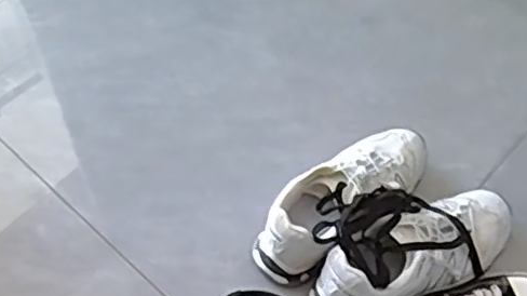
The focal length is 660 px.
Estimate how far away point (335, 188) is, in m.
0.807
